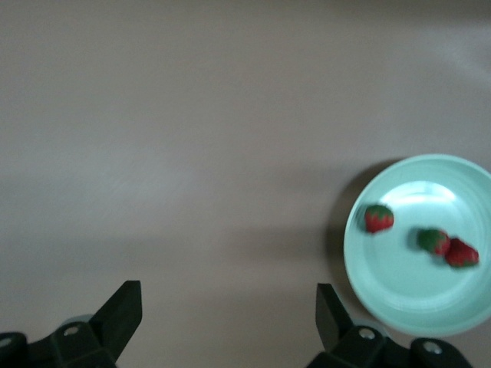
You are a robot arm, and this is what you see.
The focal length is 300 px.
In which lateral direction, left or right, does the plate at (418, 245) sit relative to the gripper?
The plate at (418, 245)? right.
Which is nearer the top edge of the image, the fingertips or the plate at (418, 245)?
The plate at (418, 245) is closer to the top edge than the fingertips.
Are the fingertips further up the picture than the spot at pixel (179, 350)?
Yes.
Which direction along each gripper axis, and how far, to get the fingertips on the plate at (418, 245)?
You'd move 20.9 cm to the right, 2.2 cm down and 18.0 cm forward.
